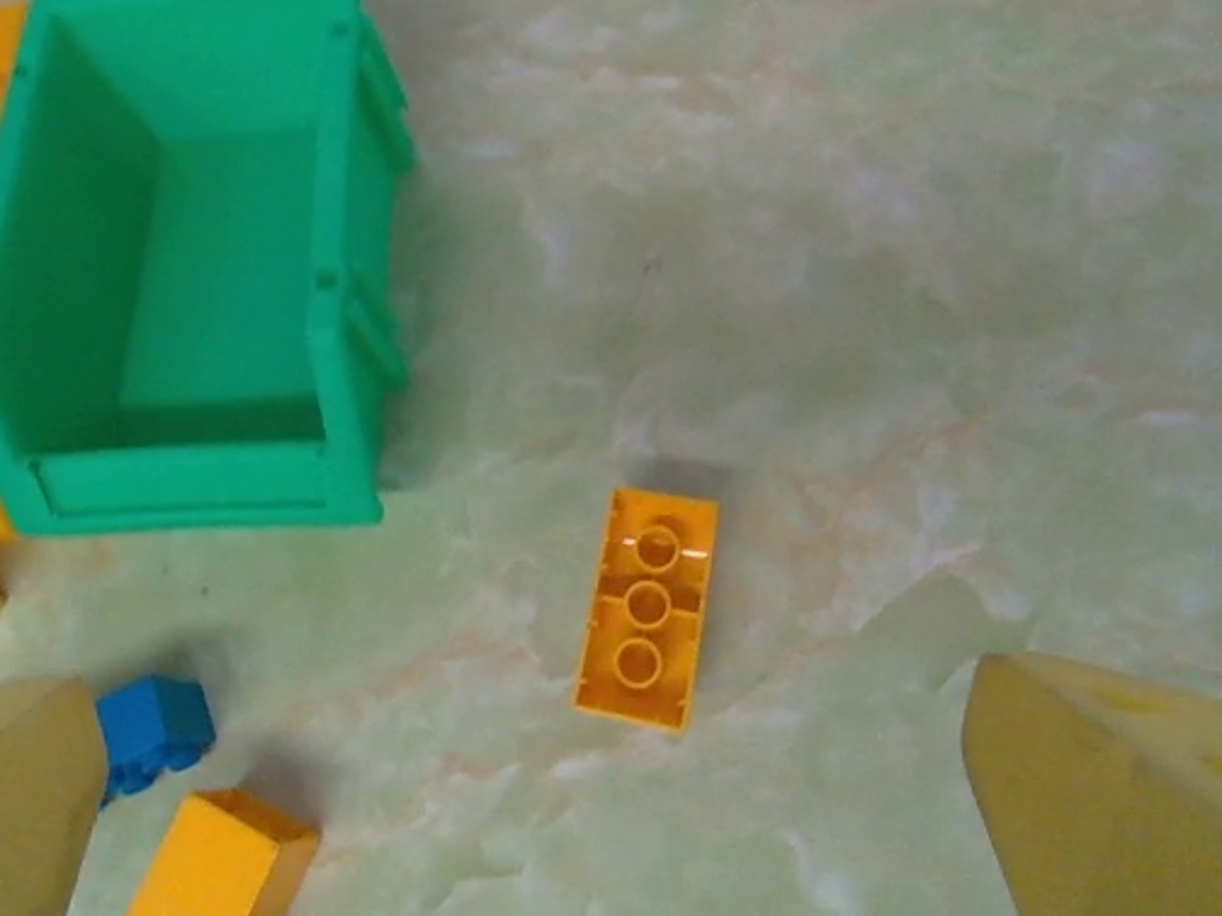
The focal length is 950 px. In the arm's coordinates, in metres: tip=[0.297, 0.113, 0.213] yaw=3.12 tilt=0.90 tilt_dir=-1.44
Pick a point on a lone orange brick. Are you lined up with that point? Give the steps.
Lone orange brick: pixel (649, 603)
Going straight down, the gripper lands at: (660, 765)
Error right in the picture ≈ 0.002 m
Error up in the picture ≈ 0.043 m
Picture right, in the arm's axes = (cos(yaw), sin(yaw)) = (cos(3.12), sin(3.12)) = (-1.000, 0.022)
Picture up, in the arm's axes = (-sin(yaw), cos(yaw)) = (-0.022, -1.000)
Move = error right × picture right + error up × picture up = 0.002 × (-1.000, 0.022) + 0.043 × (-0.022, -1.000) = (-0.003, -0.043) m
Target = tip + move = (0.297, 0.113) + (-0.003, -0.043) = (0.294, 0.070) m
Length of the move = √((-0.003)² + (-0.043)²) = 0.043 m
Lined up (within 0.02 m)? 0.043 ≥ 0.02, so no
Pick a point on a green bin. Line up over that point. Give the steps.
Green bin: pixel (193, 482)
Going straight down, the gripper lands at: (660, 765)
Error right in the picture ≈ -0.131 m
Error up in the picture ≈ 0.081 m
Picture right, in the arm's axes = (cos(yaw), sin(yaw)) = (cos(3.12), sin(3.12)) = (-1.000, 0.022)
Picture up, in the arm's axes = (-sin(yaw), cos(yaw)) = (-0.022, -1.000)
Move = error right × picture right + error up × picture up = -0.131 × (-1.000, 0.022) + 0.081 × (-0.022, -1.000) = (0.129, -0.084) m
Target = tip + move = (0.297, 0.113) + (0.129, -0.084) = (0.426, 0.029) m
Length of the move = √(0.129² + (-0.084)²) = 0.154 m
Lined up to begin with (within 0.02 m)? 0.154 ≥ 0.02, so no
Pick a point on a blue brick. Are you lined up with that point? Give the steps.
Blue brick: pixel (154, 727)
Going straight down, the gripper lands at: (660, 765)
Error right in the picture ≈ -0.140 m
Error up in the picture ≈ 0.012 m
Picture right, in the arm's axes = (cos(yaw), sin(yaw)) = (cos(3.12), sin(3.12)) = (-1.000, 0.022)
Picture up, in the arm's axes = (-sin(yaw), cos(yaw)) = (-0.022, -1.000)
Move = error right × picture right + error up × picture up = -0.140 × (-1.000, 0.022) + 0.012 × (-0.022, -1.000) = (0.140, -0.015) m
Target = tip + move = (0.297, 0.113) + (0.140, -0.015) = (0.437, 0.098) m
Length of the move = √(0.140² + (-0.015)²) = 0.141 m
Lined up (within 0.02 m)? 0.141 ≥ 0.02, so no
